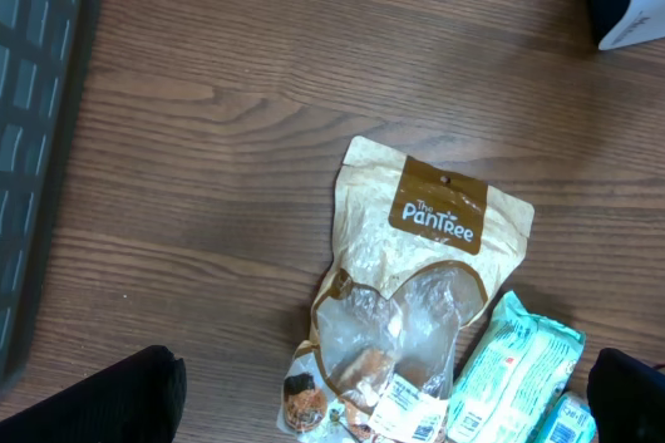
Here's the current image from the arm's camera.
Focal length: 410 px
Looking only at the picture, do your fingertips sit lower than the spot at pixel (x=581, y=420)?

no

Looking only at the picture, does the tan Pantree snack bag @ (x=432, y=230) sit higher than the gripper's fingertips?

yes

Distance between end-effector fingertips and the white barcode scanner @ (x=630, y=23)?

around 0.32 m

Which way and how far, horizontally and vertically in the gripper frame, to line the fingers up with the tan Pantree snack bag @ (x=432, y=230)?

0.04 m right and 0.06 m down

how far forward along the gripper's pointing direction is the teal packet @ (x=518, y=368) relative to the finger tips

around 0.15 m

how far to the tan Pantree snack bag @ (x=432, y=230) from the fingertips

around 0.20 m

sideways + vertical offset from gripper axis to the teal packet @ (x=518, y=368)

0.11 m right and 0.16 m down

